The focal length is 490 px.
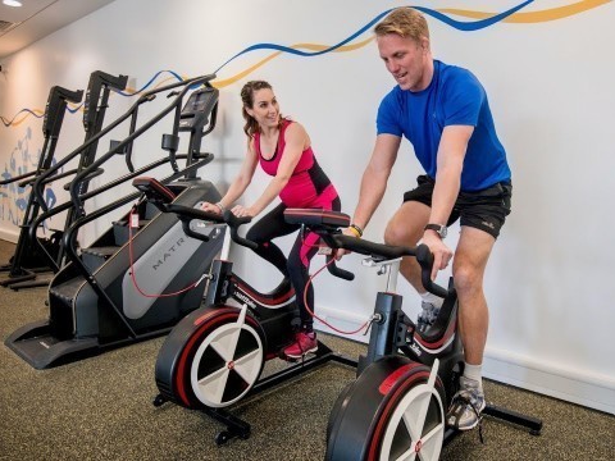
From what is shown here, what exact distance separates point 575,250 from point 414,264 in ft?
2.84

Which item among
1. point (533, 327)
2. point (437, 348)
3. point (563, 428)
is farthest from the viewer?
point (533, 327)

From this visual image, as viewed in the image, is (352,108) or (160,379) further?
(352,108)

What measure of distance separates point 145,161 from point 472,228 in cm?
399

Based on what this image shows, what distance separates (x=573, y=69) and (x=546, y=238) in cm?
83

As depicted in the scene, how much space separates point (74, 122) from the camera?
21.0 ft

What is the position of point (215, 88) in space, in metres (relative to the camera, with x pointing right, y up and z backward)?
(-0.74, 1.15, -4.02)

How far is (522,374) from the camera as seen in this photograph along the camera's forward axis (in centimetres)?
255

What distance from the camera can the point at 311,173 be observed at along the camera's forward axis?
2.79m

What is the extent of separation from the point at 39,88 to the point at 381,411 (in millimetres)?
7480

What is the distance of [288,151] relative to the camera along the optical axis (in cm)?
259

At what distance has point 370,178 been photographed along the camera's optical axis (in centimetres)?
205

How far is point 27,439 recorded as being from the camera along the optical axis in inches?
83.3

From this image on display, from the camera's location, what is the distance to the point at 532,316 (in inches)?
99.6

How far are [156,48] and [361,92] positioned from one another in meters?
2.61

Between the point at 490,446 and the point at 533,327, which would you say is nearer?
the point at 490,446

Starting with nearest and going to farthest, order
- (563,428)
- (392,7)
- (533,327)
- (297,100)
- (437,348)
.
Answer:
(437,348) < (563,428) < (533,327) < (392,7) < (297,100)

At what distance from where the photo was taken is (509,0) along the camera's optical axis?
249cm

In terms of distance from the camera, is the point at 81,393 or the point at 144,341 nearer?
the point at 81,393

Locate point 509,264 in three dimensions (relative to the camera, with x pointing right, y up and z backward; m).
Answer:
(1.08, -0.18, -2.59)

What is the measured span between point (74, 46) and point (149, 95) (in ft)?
9.98

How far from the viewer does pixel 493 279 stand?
8.71 ft

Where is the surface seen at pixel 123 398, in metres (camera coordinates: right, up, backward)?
(-0.93, -0.85, -2.51)
